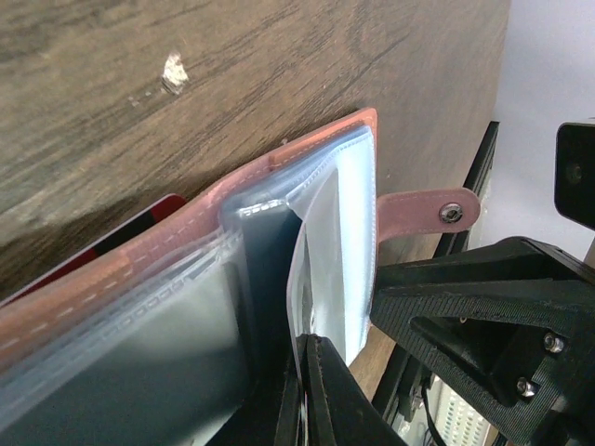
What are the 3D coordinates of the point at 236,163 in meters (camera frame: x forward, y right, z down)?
(0.078, -0.014, -0.014)

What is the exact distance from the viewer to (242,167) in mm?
78

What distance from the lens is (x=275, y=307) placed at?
0.09 m

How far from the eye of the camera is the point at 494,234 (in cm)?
64.4

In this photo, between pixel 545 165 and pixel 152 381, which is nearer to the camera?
pixel 152 381

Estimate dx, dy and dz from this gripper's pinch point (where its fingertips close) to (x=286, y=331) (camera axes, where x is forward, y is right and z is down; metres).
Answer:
(-0.002, -0.004, -0.008)

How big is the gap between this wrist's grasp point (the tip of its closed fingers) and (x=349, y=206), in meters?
0.05

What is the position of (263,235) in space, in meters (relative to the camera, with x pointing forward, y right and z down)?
(0.078, -0.008, 0.002)

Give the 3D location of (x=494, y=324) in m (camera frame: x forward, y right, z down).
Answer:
(0.160, 0.086, 0.044)

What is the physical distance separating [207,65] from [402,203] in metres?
0.11

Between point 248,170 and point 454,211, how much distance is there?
105 mm

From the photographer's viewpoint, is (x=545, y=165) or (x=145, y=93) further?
(x=545, y=165)

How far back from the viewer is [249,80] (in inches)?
2.99

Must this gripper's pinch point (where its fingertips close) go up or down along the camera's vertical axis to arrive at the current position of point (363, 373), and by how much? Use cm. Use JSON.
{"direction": "down", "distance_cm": 4.7}

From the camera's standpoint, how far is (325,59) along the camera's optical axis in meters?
0.10

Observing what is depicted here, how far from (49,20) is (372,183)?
0.10m

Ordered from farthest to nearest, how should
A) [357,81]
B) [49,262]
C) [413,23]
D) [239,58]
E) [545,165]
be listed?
[545,165], [413,23], [357,81], [239,58], [49,262]

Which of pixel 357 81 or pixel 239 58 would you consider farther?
pixel 357 81

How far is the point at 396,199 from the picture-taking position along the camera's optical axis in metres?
0.15

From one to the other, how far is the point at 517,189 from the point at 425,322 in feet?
1.69

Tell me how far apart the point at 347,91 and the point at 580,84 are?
1.550 ft

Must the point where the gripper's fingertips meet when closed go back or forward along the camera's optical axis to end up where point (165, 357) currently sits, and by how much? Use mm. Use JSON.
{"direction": "back", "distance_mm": 32}

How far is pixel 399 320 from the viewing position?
0.14 m

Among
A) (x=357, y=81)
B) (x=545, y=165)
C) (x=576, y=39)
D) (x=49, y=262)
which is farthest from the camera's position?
(x=545, y=165)

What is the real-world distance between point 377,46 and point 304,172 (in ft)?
0.22

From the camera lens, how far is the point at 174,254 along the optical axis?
62mm

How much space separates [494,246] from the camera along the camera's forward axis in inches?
6.79
